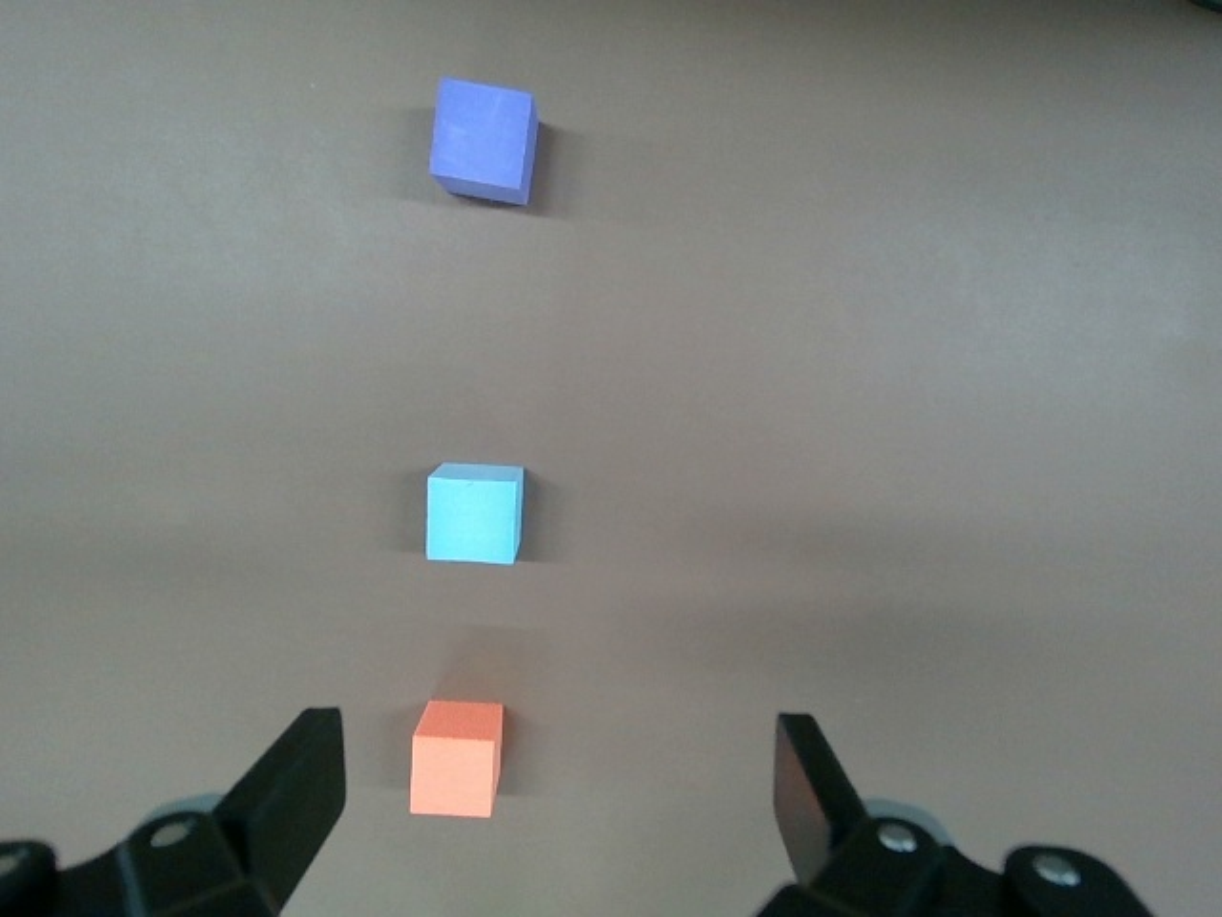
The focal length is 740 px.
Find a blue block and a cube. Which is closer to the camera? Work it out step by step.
Blue block: at (485, 128), depth ≈ 47.6 cm
Cube: at (455, 740), depth ≈ 54.8 cm
Compare the depths: 47.6 < 54.8
Closer to the camera: blue block
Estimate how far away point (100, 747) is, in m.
0.59
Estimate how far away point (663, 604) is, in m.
0.59
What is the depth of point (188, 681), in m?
0.58
